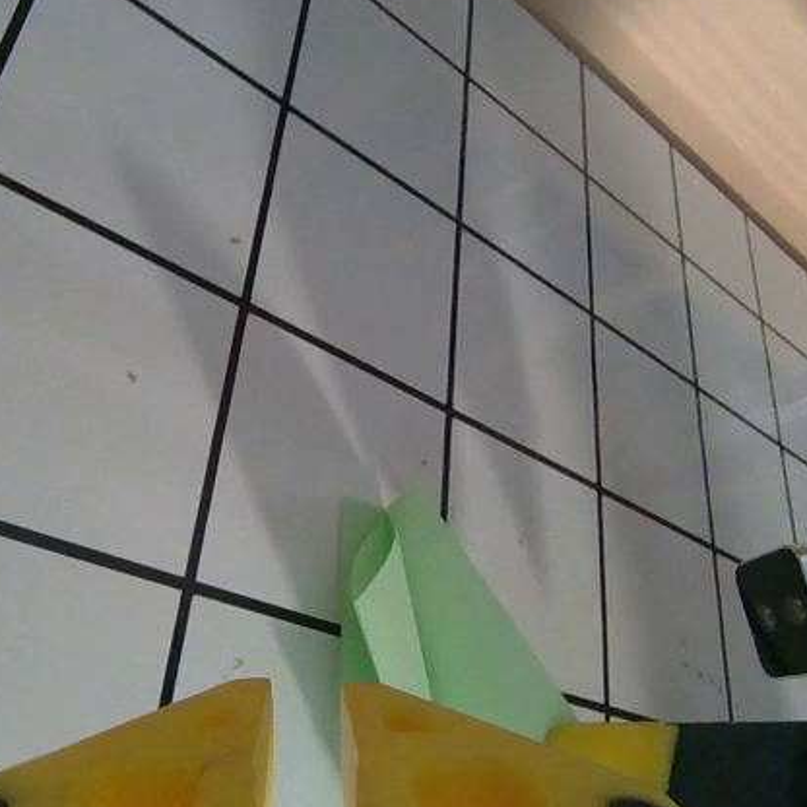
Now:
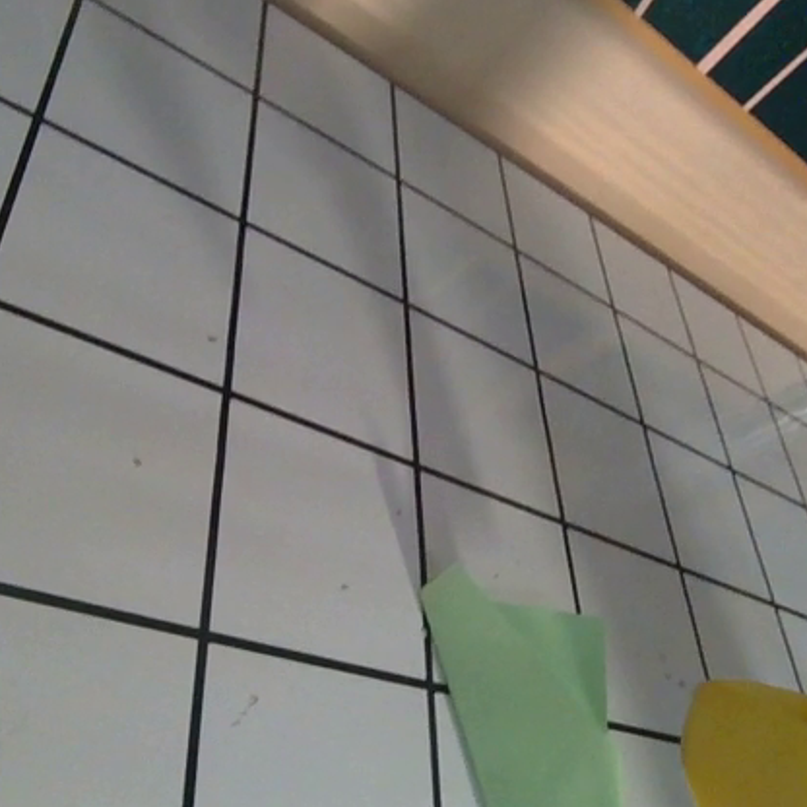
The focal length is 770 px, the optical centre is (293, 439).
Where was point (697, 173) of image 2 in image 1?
[798, 108]
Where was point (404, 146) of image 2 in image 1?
[476, 38]
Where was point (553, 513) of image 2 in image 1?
[590, 476]
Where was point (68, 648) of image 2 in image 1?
[30, 590]
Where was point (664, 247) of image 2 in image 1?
[743, 190]
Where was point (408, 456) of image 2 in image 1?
[441, 398]
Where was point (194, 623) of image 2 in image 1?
[180, 571]
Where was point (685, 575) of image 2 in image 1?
[718, 556]
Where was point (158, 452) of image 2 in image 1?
[157, 368]
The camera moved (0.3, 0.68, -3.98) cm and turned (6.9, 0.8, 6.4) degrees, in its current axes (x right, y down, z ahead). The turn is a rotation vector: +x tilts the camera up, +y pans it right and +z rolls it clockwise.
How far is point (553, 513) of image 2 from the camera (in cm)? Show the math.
In image 1: (590, 476)
Lens distortion: small
Without the rotation = (590, 476) rotated by (-6.9, -0.8, -6.4) degrees = (588, 536)
Parallax in x = 588 - 553 = 35 px
Pixels from centre = 588 - 293 = 295 px
Depth = (focal length × move right - pixels from centre × move ahead) / parallax = (770 × 0.3 - 295 × (-3.98)) / 35 = (231 - (-1174.1)) / 35 = 1405.1 / 35 = 40.1 cm
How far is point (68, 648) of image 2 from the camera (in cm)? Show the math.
In image 1: (30, 590)
Lens distortion: small
Without the rotation = (30, 590) rotated by (-6.9, -0.8, -6.4) degrees = (33, 721)
Parallax in y = 721 - 648 = 73 px
Pixels from centre = 721 - 439 = 282 px
Depth = (focal length × move down - pixels from centre × move ahead) / parallax = (770 × 0.68 - 282 × (-3.98)) / 73 = (523.6 - (-1122.36)) / 73 = 1645.96 / 73 = 22.5 cm
